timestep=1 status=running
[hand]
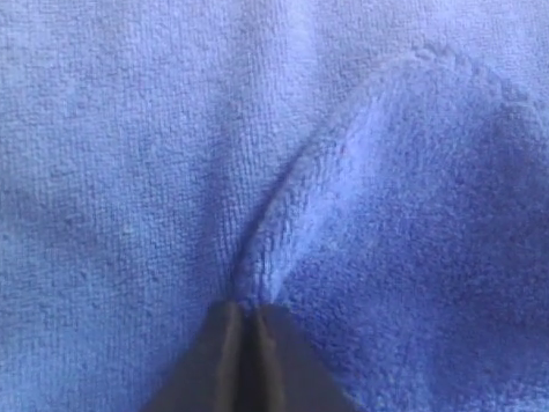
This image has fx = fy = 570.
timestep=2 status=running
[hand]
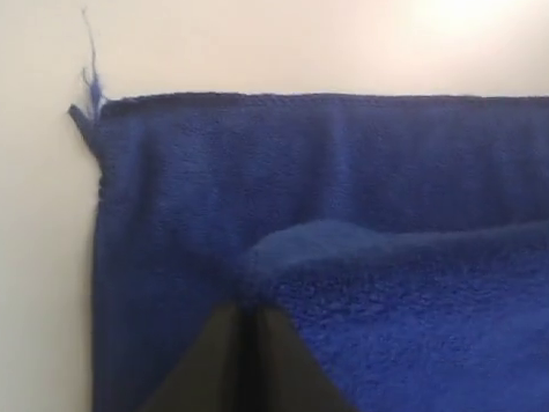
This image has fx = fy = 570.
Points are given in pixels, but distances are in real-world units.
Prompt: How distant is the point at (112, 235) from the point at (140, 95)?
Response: 6.1cm.

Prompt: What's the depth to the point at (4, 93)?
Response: 22.3cm.

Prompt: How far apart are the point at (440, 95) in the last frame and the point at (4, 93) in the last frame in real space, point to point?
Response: 19.6cm.

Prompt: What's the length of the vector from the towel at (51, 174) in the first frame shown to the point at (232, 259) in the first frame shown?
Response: 4.3cm.

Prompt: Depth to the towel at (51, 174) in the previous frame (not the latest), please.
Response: 12.1cm.

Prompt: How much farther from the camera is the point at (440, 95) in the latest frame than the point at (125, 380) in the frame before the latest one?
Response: 16.2cm.

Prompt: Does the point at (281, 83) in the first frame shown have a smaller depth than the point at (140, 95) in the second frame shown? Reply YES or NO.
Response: YES.

